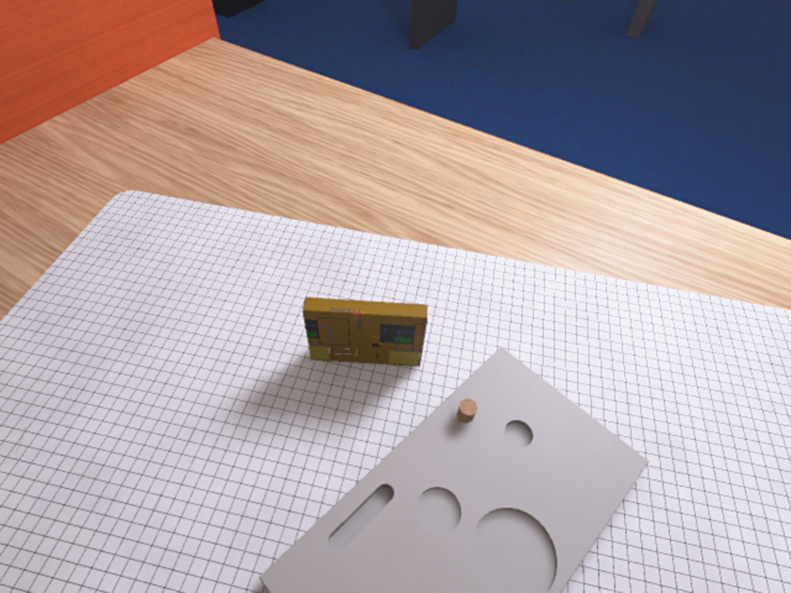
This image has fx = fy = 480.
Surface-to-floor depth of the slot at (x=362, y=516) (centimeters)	0.6
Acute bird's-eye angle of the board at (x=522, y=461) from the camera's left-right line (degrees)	45
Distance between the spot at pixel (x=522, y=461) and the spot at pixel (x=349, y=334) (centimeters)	14.1
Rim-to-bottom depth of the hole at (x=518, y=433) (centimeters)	0.5
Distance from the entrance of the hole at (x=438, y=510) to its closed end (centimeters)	0.3
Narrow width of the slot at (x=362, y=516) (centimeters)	1.1
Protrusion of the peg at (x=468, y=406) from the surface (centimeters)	1.3
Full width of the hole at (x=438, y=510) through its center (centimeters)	2.7
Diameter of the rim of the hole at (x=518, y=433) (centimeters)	1.9
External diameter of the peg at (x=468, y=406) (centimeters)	1.2
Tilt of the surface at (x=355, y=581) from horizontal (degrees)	0
